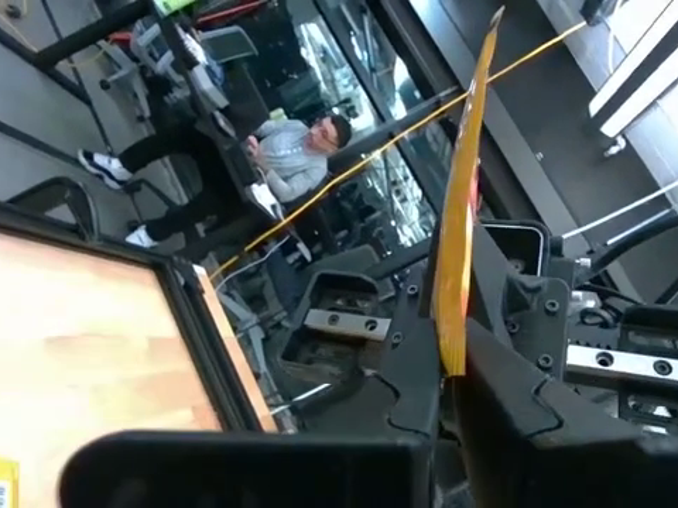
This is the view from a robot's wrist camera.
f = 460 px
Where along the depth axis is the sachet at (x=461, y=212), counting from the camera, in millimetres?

90 millimetres

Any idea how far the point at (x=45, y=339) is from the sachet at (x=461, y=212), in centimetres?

43.2 centimetres

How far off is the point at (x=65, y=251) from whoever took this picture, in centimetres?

50.0 centimetres

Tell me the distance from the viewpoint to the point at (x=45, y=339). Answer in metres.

0.415 metres

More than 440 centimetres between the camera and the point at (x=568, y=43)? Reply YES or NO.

NO

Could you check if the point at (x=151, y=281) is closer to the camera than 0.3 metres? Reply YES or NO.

NO

